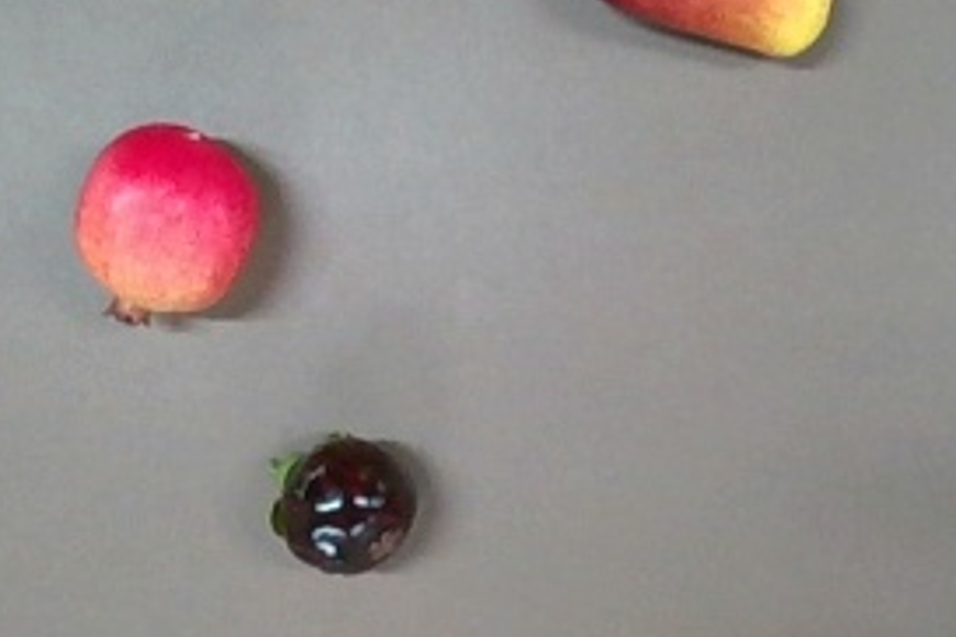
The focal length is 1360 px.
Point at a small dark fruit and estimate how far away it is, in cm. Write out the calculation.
Location: (344, 505)
Endpoints: (282, 537), (407, 474)
Span in the image = √((407 − 282)² + (537 − 474)²) = 140 px
Actual span ≈ 6.1 cm
Depth = focal length × actual span / span in the image = 1360 × 6.1 / 140 = 59.3 cm
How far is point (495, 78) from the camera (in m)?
0.599
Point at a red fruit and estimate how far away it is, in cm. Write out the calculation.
Location: (166, 208)
Endpoints: (144, 126), (191, 312)
Span in the image = √((191 − 144)² + (312 − 126)²) = 192 px
Actual span ≈ 7.8 cm
Depth = focal length × actual span / span in the image = 1360 × 7.8 / 192 = 55.2 cm
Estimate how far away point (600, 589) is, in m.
0.638
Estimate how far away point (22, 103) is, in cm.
61.3
